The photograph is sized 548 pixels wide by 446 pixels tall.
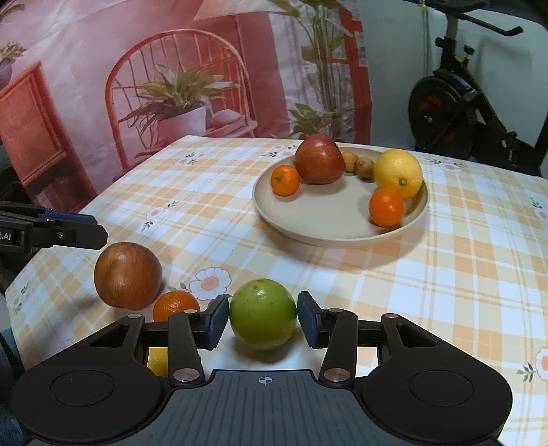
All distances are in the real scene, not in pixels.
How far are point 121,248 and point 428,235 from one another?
0.29 m

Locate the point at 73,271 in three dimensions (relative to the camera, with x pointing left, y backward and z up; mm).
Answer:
(265, -287, -45)

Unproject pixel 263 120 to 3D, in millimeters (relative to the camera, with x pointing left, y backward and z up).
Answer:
(-6, -757, 380)

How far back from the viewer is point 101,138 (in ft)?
1.85

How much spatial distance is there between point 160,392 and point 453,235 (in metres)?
0.27

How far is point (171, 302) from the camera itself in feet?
0.59

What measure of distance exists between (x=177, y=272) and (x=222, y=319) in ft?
0.46

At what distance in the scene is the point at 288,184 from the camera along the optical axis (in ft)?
0.94

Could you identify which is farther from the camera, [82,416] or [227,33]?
[227,33]

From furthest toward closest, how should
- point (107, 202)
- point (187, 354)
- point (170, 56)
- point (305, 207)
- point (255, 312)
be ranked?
point (170, 56) → point (107, 202) → point (305, 207) → point (255, 312) → point (187, 354)

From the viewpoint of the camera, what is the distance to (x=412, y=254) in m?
0.20

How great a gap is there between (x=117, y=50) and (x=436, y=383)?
0.78 m

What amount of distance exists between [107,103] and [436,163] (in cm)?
75.3

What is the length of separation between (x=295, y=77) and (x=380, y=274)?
752 millimetres

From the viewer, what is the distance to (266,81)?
68.0 centimetres

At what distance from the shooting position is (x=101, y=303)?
234 millimetres

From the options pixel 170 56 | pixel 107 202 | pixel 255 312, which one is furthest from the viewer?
pixel 170 56

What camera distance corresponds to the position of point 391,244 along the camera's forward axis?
0.22 metres

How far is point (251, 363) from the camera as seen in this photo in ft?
0.54

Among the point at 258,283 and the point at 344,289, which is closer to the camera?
the point at 258,283

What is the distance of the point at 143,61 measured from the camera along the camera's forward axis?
0.50 metres

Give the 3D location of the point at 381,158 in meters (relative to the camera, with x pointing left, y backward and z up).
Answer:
(-0.127, -0.242, 0.087)

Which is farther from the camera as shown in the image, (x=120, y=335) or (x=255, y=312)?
(x=255, y=312)
